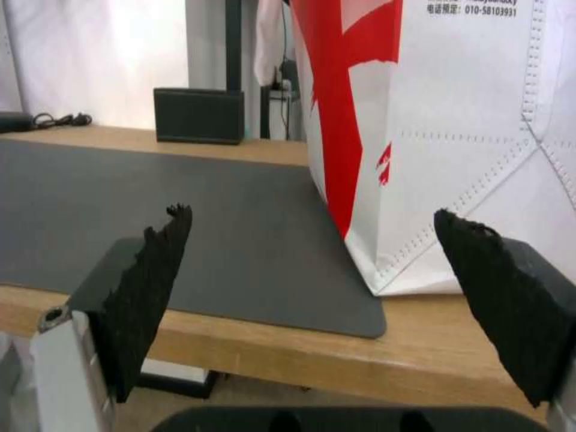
What's the range from the camera to the spot at pixel (482, 174)? (in millimetres) Roughly is fine. Its depth is about 203 mm.
Give me the range from the camera to the spot at pixel (537, 86). (in millimetres) Roughly is fine. Approximately 192 mm.
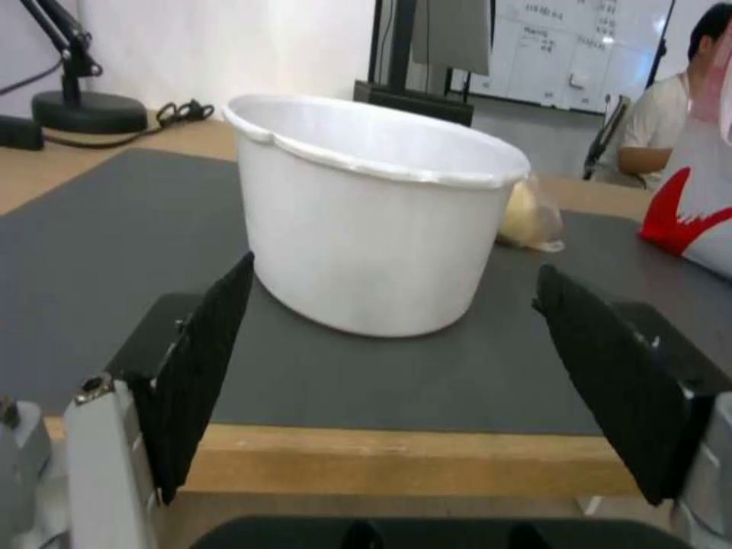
What's the range from the camera to the spot at pixel (510, 316)? (in millimetres) Roughly is fine. Its depth is about 293 mm.
Give me the range from the camera to the spot at pixel (574, 434). (in millimetres) Roughly is fine. Approximately 207 mm.
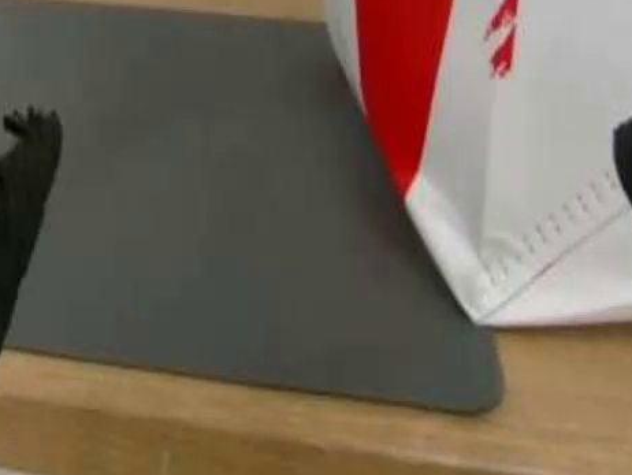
What's the range from the camera to the spot at pixel (376, 401)? (in millimetres) Roughly is fine. Its depth is about 205 mm.
Give me the range from the camera to the spot at pixel (182, 123). (in millimetres) Roughly is fine. Approximately 364 mm.
